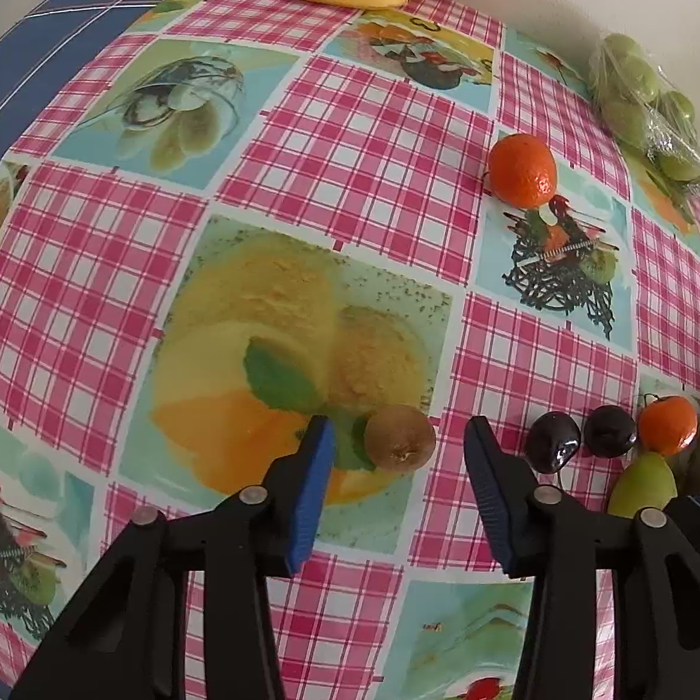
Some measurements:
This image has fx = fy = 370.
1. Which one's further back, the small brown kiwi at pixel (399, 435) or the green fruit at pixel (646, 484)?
green fruit
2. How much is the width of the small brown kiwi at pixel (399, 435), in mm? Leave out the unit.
25
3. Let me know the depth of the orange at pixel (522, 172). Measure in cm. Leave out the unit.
16.0
